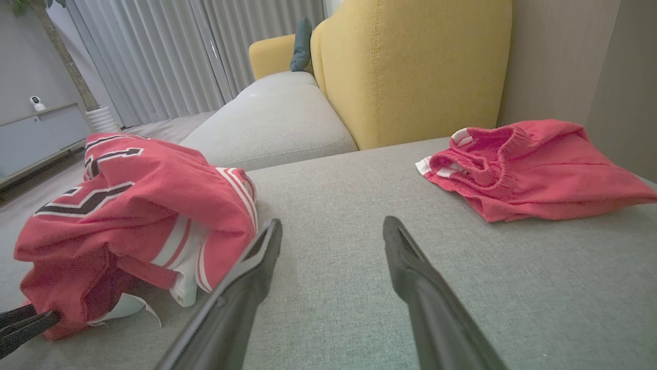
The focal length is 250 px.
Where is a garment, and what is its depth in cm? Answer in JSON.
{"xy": [134, 205], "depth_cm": 15.6}
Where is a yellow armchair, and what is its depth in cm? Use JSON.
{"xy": [410, 67], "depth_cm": 48.9}
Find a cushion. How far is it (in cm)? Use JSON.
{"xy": [301, 47], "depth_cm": 214.9}
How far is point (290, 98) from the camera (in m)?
1.075
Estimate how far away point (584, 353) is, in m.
0.139
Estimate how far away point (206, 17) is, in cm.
301.8
